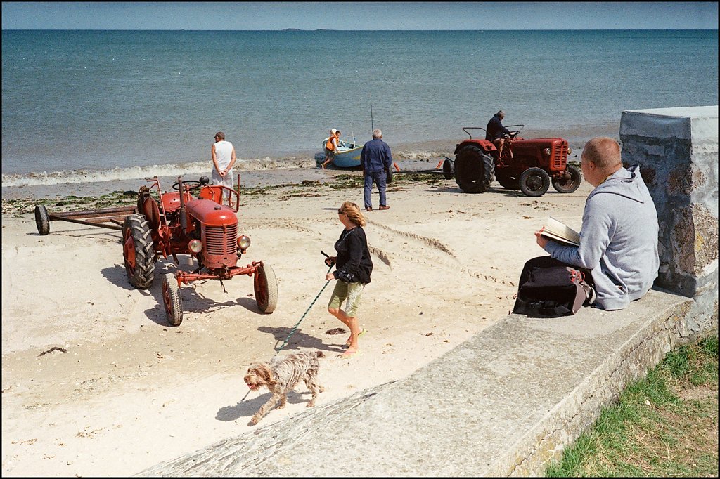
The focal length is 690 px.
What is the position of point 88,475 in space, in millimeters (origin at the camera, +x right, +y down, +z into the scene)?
(-1729, 1505, 4410)

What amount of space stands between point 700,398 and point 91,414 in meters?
4.42

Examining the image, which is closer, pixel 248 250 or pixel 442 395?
pixel 442 395

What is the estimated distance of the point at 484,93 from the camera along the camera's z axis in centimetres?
4969

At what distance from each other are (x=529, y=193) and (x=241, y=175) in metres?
10.3

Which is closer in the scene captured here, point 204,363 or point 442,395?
point 442,395

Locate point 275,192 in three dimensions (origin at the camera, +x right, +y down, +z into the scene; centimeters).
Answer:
(-205, -116, 1683)

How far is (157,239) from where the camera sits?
866 centimetres

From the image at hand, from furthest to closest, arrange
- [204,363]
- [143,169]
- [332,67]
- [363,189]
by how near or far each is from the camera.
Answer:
[332,67]
[143,169]
[363,189]
[204,363]

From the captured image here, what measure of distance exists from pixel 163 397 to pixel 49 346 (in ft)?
6.74

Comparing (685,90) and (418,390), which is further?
(685,90)

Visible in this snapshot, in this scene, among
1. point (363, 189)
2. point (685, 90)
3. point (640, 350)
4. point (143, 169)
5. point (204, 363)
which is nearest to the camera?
point (640, 350)

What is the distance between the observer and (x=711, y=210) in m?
4.70

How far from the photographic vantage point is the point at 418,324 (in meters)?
7.47

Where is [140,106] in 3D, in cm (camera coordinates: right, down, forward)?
(-1286, -782, 4059)

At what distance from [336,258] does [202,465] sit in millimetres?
3576

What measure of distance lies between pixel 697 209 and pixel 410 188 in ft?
38.4

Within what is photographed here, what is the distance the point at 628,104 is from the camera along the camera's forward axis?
143ft

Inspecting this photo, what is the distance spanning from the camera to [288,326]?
7637 millimetres

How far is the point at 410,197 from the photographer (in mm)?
14555

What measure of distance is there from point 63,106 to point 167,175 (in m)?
21.7

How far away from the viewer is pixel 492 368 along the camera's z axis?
361cm

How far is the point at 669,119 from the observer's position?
4.64 metres
